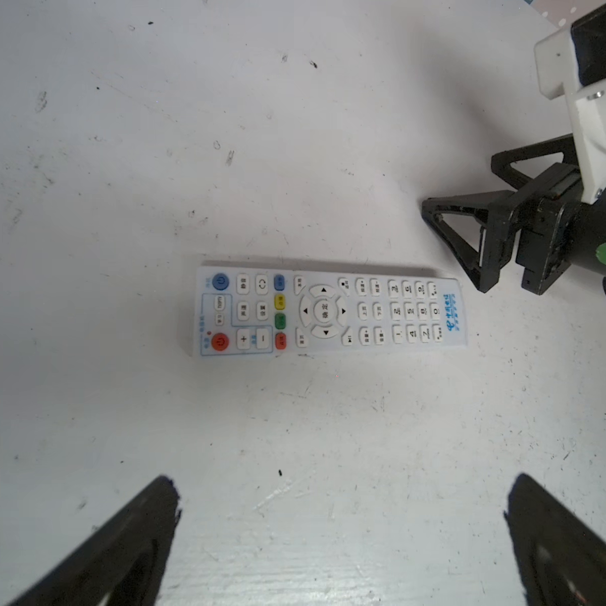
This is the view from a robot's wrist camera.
Query: Quick check: the remote wider than 10cm?
Result: No
Query: What's the z-distance of the remote from the camera (centimetres)? Just the number.
Result: 21.2
